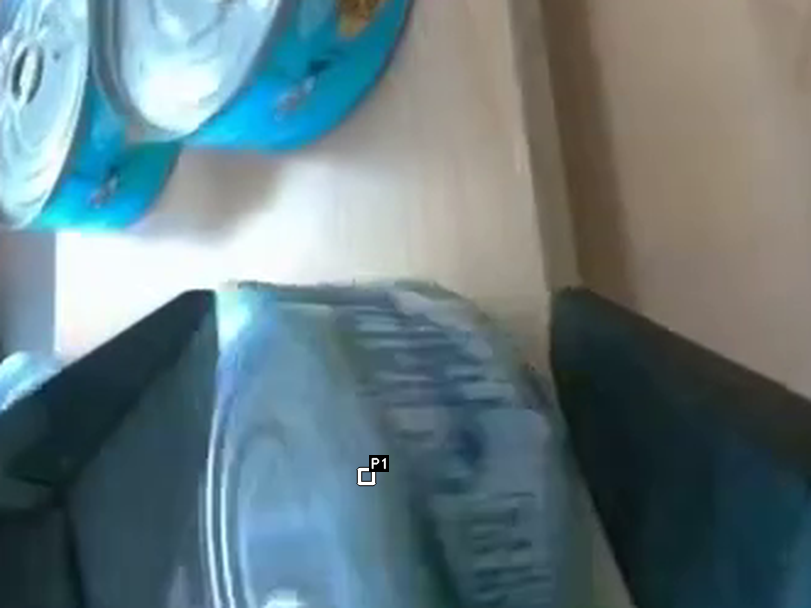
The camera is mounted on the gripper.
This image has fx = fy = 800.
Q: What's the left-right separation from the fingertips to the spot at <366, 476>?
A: Left by 0.4 cm.
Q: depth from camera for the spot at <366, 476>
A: Roughly 10.1 cm.
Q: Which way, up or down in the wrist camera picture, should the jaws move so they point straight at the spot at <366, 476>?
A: Down.
